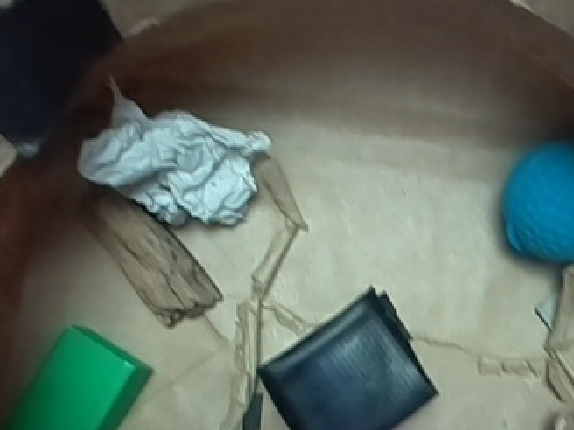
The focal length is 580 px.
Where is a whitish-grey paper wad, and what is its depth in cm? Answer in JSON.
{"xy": [175, 165], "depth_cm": 17.8}
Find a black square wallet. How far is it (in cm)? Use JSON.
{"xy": [347, 373], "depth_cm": 18.5}
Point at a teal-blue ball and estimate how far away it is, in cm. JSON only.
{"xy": [566, 201], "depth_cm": 18.1}
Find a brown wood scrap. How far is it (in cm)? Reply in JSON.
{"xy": [153, 261], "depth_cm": 19.0}
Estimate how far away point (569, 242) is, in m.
0.184
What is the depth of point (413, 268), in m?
0.210
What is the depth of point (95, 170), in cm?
15.9
